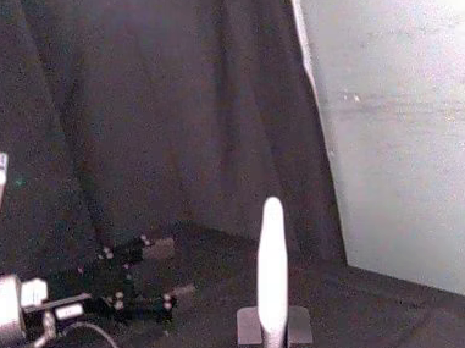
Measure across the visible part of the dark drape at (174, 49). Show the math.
True size ≈ 47.7 cm
Endpoints: (48, 79), (292, 22)
Size in the image = √((292 − 48)² + (79 − 22)²) = 251 px
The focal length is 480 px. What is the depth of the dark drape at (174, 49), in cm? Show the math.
Distance = focal length × true size ÷ size in the image = 480 × 47.7 ÷ 251 = 91.2 cm
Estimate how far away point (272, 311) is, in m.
0.146
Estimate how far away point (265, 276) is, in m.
0.150
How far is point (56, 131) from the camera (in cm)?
85.6
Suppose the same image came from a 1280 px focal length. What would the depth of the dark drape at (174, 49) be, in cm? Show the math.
Distance = focal length × true size ÷ size in the image = 1280 × 47.7 ÷ 251 = 243.3 cm
